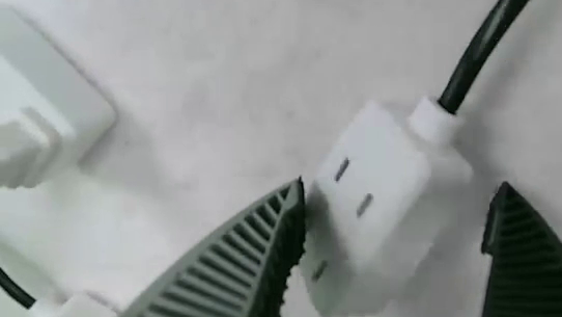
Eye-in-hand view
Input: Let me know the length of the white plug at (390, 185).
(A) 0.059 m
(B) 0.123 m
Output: A
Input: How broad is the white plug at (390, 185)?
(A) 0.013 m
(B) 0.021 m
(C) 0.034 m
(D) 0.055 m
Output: C
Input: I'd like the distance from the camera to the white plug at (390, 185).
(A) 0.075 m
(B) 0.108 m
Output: B
